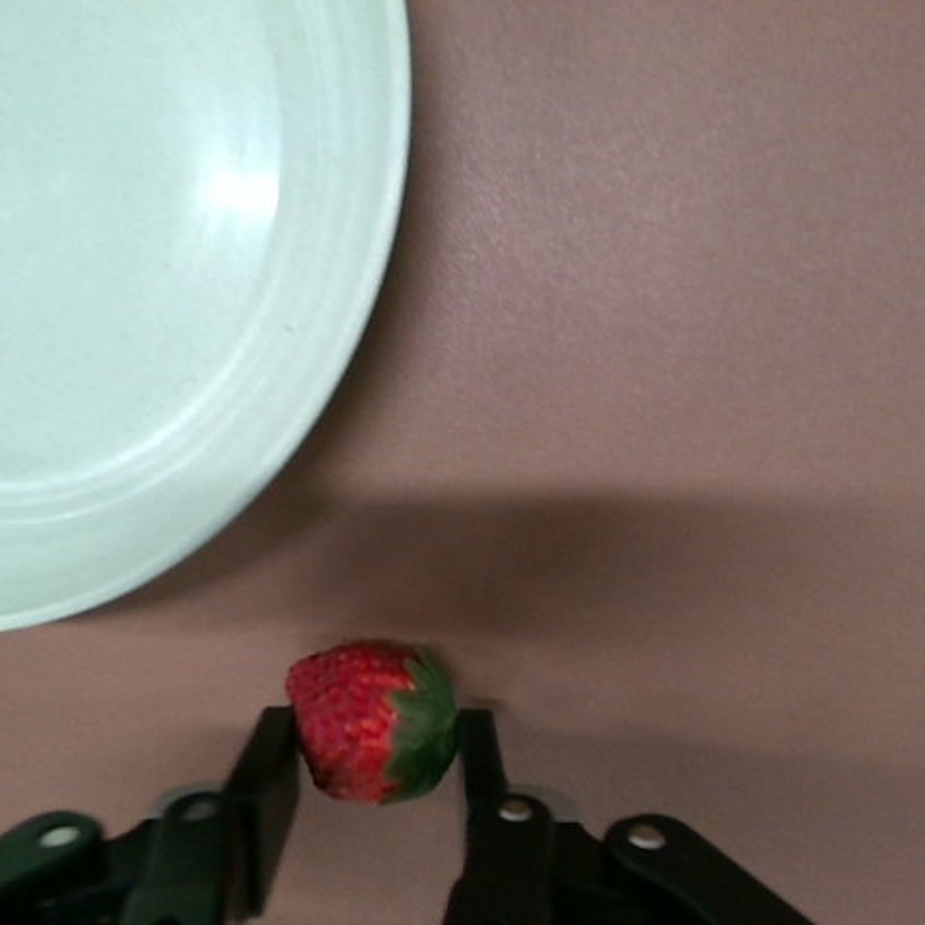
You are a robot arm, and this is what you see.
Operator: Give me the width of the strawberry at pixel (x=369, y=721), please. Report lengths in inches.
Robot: 1.2 in.
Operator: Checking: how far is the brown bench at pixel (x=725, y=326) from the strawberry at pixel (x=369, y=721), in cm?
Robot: 10.4 cm.
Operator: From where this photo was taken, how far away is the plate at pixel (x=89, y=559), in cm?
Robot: 15.0 cm.
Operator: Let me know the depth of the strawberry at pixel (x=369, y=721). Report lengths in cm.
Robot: 14.2 cm.
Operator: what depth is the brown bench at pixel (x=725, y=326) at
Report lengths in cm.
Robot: 14.7 cm.
